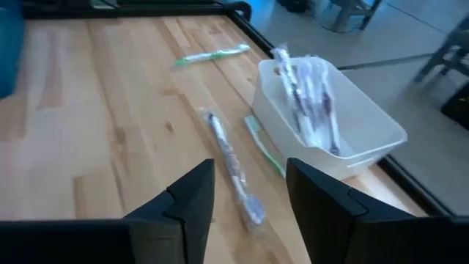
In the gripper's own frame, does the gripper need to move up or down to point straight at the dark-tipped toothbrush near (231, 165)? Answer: Down
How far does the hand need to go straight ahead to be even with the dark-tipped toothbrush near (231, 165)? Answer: 186 mm
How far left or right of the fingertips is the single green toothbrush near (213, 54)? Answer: Left: 52 mm
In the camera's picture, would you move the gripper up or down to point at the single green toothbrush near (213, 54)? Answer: Up
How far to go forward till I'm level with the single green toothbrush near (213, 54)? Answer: 422 mm
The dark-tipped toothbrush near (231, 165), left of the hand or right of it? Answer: Left
